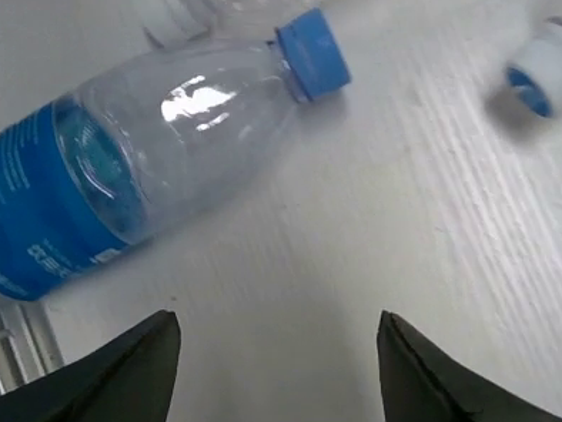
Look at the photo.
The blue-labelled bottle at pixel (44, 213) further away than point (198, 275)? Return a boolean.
False
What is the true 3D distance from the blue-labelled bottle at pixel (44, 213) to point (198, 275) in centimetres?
7.5
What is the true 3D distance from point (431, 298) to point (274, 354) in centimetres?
7.7
